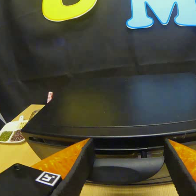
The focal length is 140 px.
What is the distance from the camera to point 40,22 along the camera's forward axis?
545 mm

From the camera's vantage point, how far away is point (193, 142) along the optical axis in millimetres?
128

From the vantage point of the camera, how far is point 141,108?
0.624 feet

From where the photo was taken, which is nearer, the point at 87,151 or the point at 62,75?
the point at 87,151

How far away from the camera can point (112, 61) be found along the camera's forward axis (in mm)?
570

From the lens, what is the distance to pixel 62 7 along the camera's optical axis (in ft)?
1.612

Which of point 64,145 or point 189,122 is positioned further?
point 64,145

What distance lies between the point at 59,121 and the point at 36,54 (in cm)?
56.8

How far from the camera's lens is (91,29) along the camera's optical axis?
0.525 metres

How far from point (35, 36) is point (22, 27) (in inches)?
4.71

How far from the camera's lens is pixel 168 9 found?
418 mm

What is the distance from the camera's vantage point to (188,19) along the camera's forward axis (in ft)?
1.363

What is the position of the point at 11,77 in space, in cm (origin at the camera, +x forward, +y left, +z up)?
(70.8, 51.7, 11.4)

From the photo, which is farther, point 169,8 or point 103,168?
point 169,8

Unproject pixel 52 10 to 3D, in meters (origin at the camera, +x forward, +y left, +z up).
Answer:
(0.504, 0.241, 0.435)

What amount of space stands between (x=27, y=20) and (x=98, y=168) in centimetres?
75.9

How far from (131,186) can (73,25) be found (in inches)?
25.57
